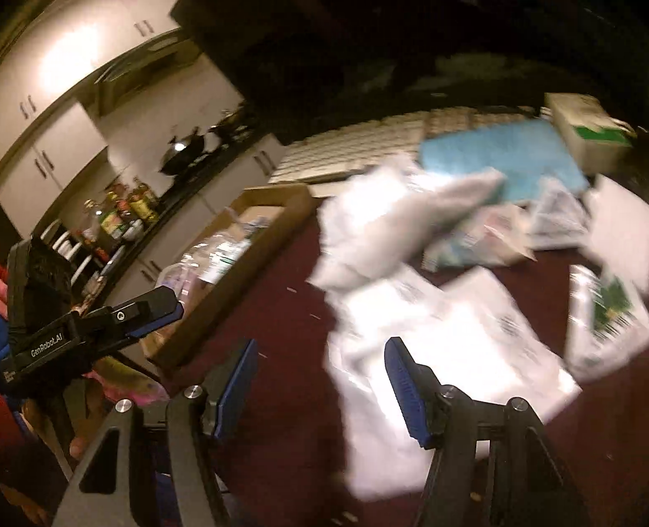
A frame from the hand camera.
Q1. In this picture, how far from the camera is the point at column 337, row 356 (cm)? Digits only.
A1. 17.0

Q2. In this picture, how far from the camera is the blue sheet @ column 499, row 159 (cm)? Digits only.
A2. 20.4

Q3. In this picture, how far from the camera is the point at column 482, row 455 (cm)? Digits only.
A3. 8.6

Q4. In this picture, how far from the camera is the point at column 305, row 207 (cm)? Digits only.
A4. 32.8

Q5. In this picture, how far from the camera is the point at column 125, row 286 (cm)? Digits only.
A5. 80.1

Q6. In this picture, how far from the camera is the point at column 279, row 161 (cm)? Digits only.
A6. 128.7

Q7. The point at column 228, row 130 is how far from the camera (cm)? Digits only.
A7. 131.1

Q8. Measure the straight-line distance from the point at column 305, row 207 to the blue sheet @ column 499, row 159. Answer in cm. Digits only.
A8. 24.1

